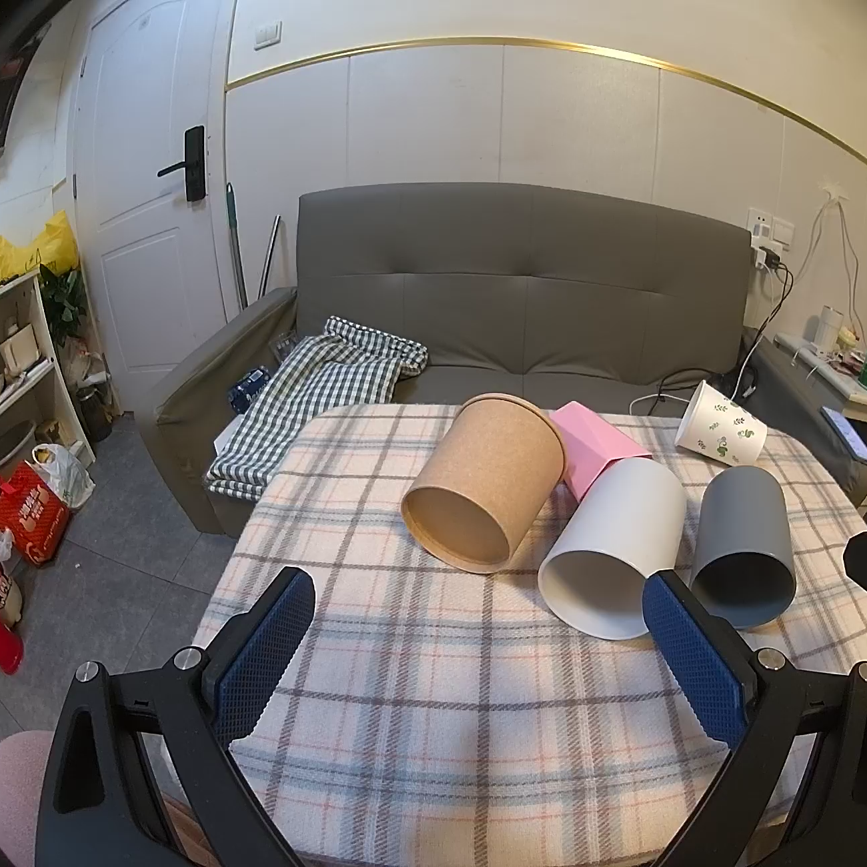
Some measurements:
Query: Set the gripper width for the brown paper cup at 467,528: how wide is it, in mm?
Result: 71
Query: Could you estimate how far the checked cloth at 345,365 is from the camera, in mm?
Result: 782
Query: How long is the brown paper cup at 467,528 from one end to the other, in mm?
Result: 117
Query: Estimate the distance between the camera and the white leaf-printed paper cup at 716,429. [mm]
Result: 332
